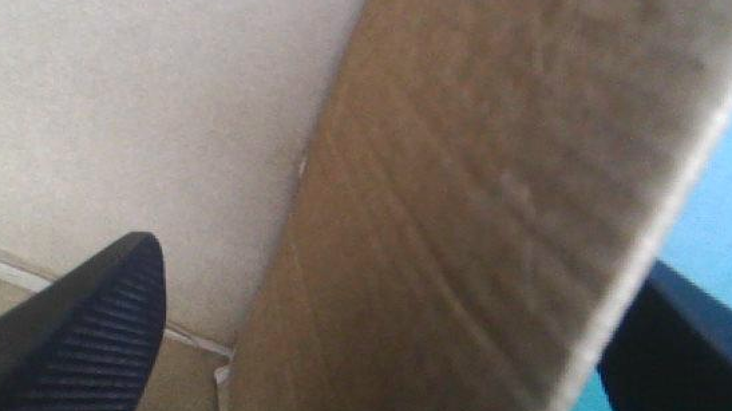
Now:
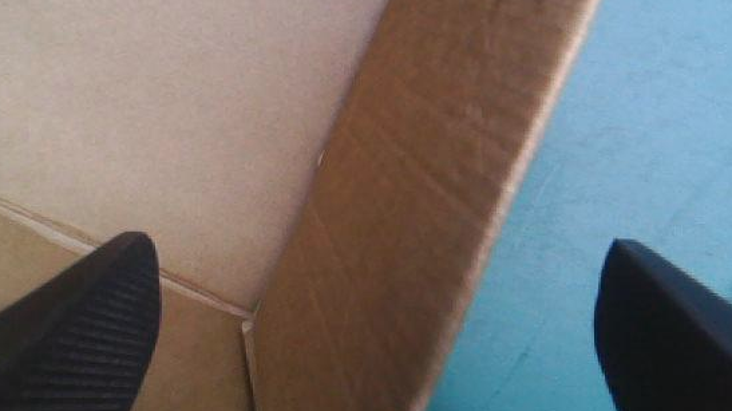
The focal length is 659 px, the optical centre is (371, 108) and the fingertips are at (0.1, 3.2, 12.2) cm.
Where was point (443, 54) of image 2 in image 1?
[463, 61]
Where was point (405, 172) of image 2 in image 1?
[406, 247]
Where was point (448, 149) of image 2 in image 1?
[472, 239]
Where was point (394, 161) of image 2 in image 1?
[389, 219]
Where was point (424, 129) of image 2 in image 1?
[434, 185]
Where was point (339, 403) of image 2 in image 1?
out of view
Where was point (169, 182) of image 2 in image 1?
[111, 193]
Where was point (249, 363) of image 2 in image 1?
out of view
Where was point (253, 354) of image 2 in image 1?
out of view
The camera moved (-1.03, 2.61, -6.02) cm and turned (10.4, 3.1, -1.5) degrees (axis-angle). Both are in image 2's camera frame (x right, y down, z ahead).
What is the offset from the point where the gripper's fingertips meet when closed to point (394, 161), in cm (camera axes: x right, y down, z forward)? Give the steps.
In image 1: (389, 219)
Lens distortion: small
Corrected for the turn = (389, 219) rotated by (-10.4, -3.1, 1.5) degrees = (349, 347)
Parallax in y = 347 - 161 = 186 px
Pixels from centre = 347 - 108 = 239 px
Depth = (focal length · move down - pixels from centre · move ahead) / parallax = (659 · 2.61 - 239 · (-6.02)) / 186 = (1719.99 - (-1438.78)) / 186 = 3158.77 / 186 = 17.0 cm
Right of the camera = (x - centre x) · depth / focal length = (394 - 371) · 17.0 / 659 = 0.6 cm
Down from the camera = (y - centre y) · depth / focal length = (161 - 108) · 17.0 / 659 = 1.4 cm
Offset = (right, down, depth) - fingertips = (0.6, 1.4, 17.0) - (0.1, 3.2, 12.2) = (0.5, -1.8, 4.8) cm
Is that point where the fingertips would close? no
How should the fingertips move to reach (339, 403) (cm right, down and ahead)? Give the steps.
In image 1: out of view, so can't triangulate
Depth ≈ 13.9 cm
Right of the camera = (x - centre x) · depth / focal length = (339 - 371) · 13.9 / 659 = -0.7 cm
Down from the camera = (y - centre y) · depth / focal length = (403 - 108) · 13.9 / 659 = 6.2 cm
Offset = (right, down, depth) - fingertips = (-0.7, 6.2, 13.9) - (0.1, 3.2, 12.2) = (-0.8, 3.0, 1.7) cm
Is that point where the fingertips would close? no
